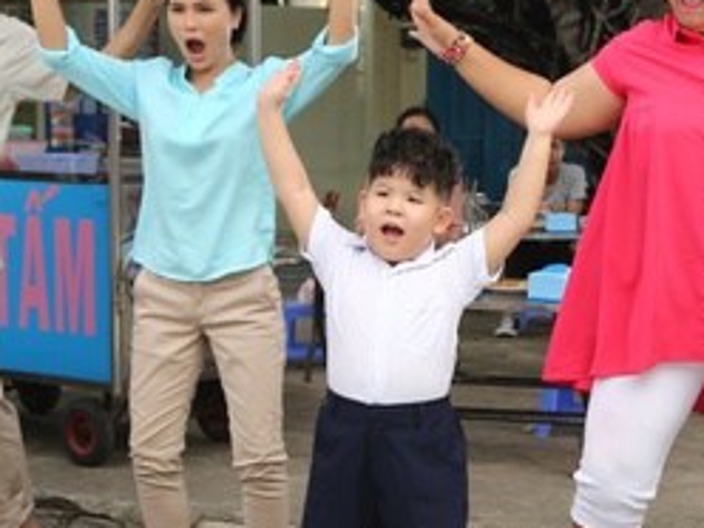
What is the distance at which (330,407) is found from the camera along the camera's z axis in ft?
13.6

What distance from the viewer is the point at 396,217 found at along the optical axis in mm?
4089

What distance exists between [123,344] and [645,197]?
287 cm

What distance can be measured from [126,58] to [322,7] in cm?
1280

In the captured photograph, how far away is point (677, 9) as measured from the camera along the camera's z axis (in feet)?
14.1

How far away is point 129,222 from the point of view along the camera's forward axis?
6.90 meters

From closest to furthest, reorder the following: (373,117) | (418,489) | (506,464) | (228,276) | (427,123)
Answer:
(418,489)
(228,276)
(506,464)
(427,123)
(373,117)

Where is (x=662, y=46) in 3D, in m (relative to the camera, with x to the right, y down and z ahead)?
(0.71, -0.50, 4.39)

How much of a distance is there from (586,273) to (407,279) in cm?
55

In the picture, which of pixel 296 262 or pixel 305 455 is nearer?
pixel 305 455

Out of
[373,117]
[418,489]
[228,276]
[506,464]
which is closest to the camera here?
[418,489]

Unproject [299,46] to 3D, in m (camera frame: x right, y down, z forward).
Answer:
(-0.47, -1.96, 17.48)

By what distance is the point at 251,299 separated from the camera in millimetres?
4944

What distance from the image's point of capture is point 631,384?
435 centimetres

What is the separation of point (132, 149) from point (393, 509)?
3161mm

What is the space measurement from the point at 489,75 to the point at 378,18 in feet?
44.3

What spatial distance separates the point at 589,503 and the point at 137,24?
1885mm

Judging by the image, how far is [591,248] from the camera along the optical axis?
4.45 m

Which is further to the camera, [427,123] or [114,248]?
[427,123]

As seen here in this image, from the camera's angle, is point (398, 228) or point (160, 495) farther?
point (160, 495)

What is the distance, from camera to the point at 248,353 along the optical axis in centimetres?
491

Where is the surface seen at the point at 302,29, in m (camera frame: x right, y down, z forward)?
(-0.44, -2.11, 17.49)

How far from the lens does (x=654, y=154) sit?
14.0 feet
